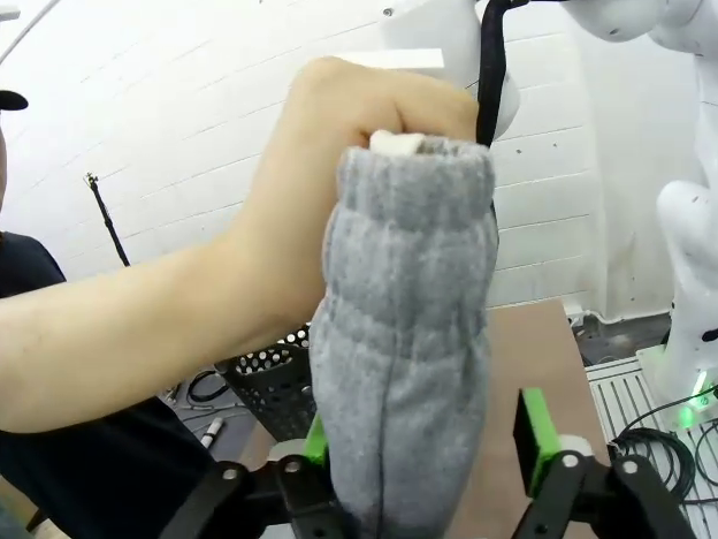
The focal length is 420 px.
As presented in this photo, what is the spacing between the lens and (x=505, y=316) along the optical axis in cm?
81.0

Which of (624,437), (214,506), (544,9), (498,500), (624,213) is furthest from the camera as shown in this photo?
(624,213)

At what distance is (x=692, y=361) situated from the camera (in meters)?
0.550

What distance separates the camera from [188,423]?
207.4 centimetres

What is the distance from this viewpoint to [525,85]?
1.434 m

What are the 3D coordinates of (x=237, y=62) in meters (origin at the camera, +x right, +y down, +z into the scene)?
(-0.524, -0.892, 1.594)

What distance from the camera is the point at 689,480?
1.472ft

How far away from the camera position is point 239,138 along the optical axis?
1740 millimetres

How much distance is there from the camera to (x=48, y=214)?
2165 millimetres

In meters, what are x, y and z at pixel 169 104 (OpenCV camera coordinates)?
(-0.893, -0.781, 1.722)

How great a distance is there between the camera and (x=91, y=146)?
1.888 metres

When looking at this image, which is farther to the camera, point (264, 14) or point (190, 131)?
point (190, 131)

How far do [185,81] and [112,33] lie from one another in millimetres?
554

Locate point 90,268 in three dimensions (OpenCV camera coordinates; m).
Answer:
(-1.722, -0.007, 2.285)

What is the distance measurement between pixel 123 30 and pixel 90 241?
1.269m

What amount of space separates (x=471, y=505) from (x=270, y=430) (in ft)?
1.048

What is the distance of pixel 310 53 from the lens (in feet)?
5.036

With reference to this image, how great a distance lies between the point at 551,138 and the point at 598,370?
108.2 cm

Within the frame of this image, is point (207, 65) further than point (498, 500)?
Yes

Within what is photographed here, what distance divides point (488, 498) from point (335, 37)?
1.618 metres

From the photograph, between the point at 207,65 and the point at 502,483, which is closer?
the point at 502,483

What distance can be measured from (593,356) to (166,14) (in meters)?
2.468

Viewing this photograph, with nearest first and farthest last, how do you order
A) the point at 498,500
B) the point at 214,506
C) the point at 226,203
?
the point at 214,506 < the point at 498,500 < the point at 226,203
